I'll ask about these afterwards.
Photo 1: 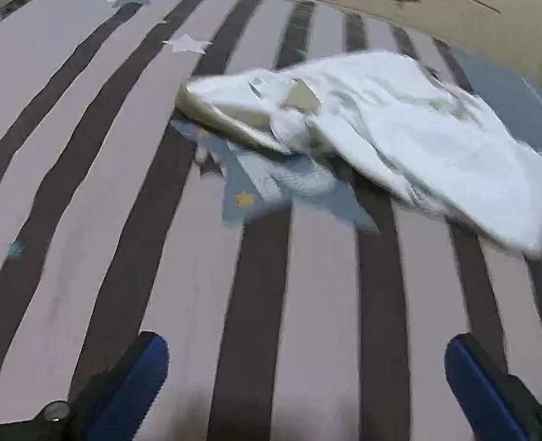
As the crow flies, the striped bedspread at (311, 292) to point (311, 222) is 2.6 inches.
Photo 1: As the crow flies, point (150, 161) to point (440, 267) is 11.0 inches.
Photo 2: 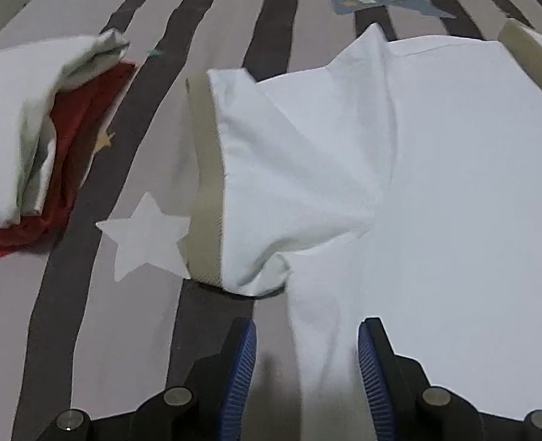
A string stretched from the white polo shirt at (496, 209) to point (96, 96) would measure 12.3 inches.
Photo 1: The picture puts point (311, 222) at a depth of 12.1 inches.
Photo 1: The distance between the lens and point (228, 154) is 13.5 inches.
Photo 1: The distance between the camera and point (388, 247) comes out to 11.9 inches.
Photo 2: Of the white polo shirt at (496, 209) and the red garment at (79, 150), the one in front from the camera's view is the white polo shirt.
